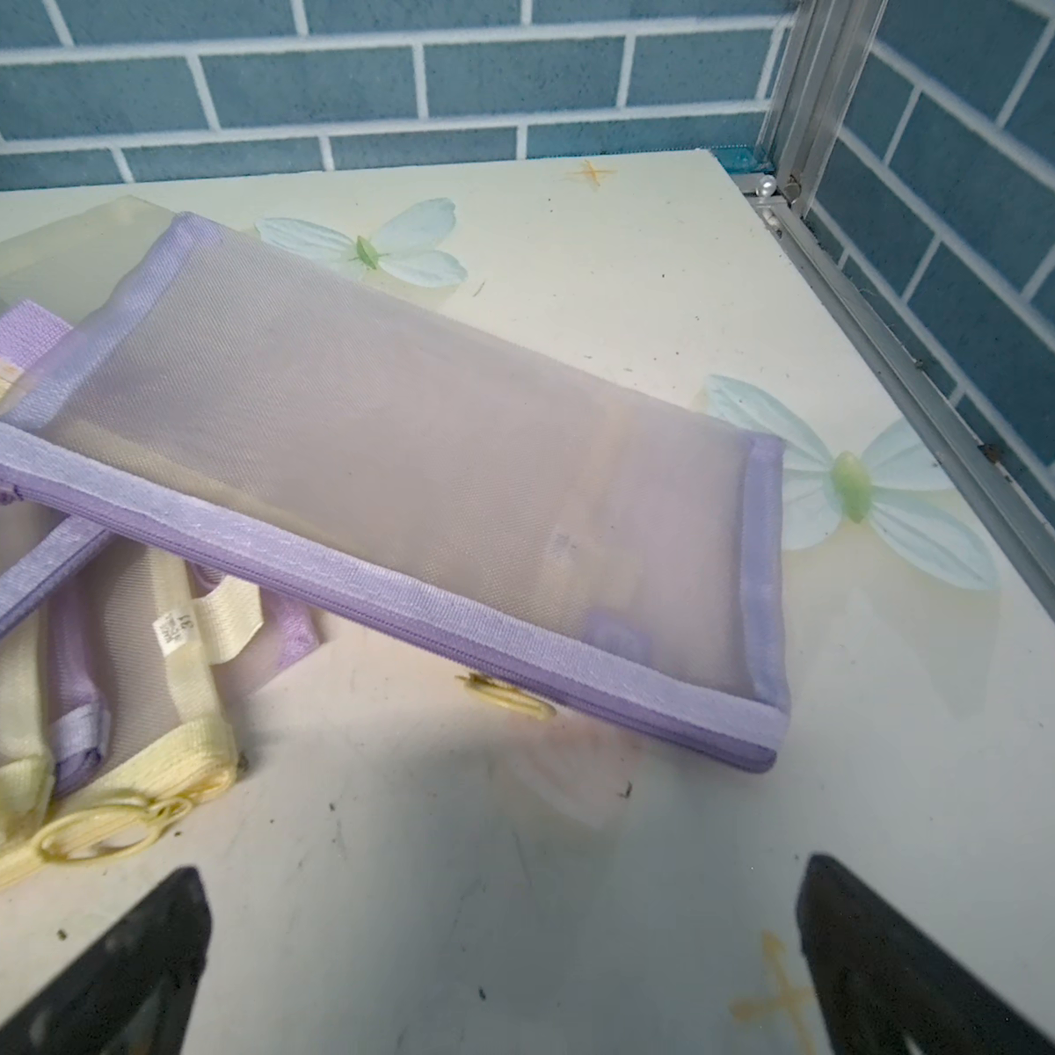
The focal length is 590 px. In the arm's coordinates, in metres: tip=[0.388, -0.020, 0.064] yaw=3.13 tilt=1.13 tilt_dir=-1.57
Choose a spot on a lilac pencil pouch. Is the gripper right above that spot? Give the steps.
Lilac pencil pouch: pixel (277, 423)
Going straight down, the gripper lands at: (491, 937)
Gap right in the picture ≈ -0.066 m
Gap up in the picture ≈ 0.120 m
Picture right, in the arm's axes = (cos(yaw), sin(yaw)) = (cos(3.13), sin(3.13)) = (-1.000, 0.012)
Picture up, in the arm's axes = (-sin(yaw), cos(yaw)) = (-0.012, -1.000)
Move = gap right * picture right + gap up * picture up = -0.066 * (-1.000, 0.012) + 0.120 * (-0.012, -1.000) = (0.065, -0.121) m
New position = tip + move = (0.388, -0.020) + (0.065, -0.121) = (0.453, -0.141) m
Distance to move = sqrt(0.065^2 + (-0.121)^2) = 0.137 m
Lined up (within 0.02 m)? 0.137 >= 0.02, so no
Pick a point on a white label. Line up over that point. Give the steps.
White label: pixel (177, 624)
Going straight down, the gripper lands at: (491, 937)
Gap right in the picture ≈ -0.090 m
Gap up in the picture ≈ 0.068 m
Picture right, in the arm's axes = (cos(yaw), sin(yaw)) = (cos(3.13), sin(3.13)) = (-1.000, 0.012)
Picture up, in the arm's axes = (-sin(yaw), cos(yaw)) = (-0.012, -1.000)
Move = gap right * picture right + gap up * picture up = -0.090 * (-1.000, 0.012) + 0.068 * (-0.012, -1.000) = (0.089, -0.069) m
New position = tip + move = (0.388, -0.020) + (0.089, -0.069) = (0.477, -0.089) m
Distance to move = sqrt(0.089^2 + (-0.069)^2) = 0.113 m
Lined up before moving (within 0.02 m)? 0.113 >= 0.02, so no
